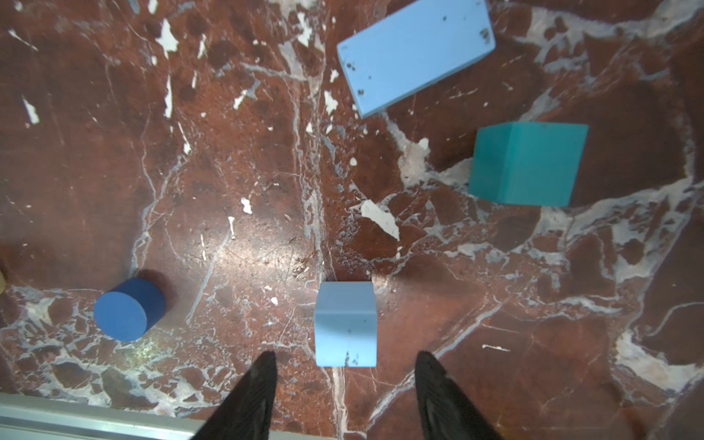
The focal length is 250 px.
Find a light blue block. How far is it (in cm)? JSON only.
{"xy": [345, 303], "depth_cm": 12.2}
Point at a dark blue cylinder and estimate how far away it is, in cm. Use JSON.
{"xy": [130, 307], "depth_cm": 13.7}
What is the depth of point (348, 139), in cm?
12.7
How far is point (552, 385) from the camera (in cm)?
15.8
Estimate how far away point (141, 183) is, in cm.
13.6
